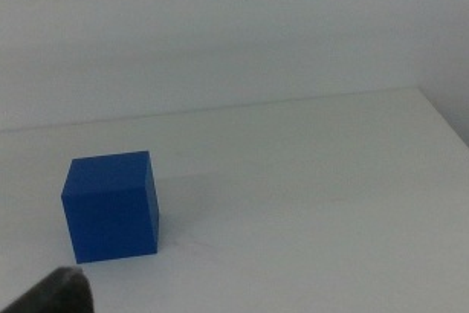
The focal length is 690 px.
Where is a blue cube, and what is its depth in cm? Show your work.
Location: (110, 205)
Edge pixels: (104, 156), (116, 258)
Span in the image = sqrt((116 - 104)^2 + (258 - 156)^2) = 103 px
Physical span: about 6.8 cm
Depth = focal length * physical span / span in the image = 690 * 6.8 / 103 = 45.6 cm
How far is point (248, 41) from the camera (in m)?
0.647
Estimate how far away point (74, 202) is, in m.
0.428
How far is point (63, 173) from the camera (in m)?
0.570
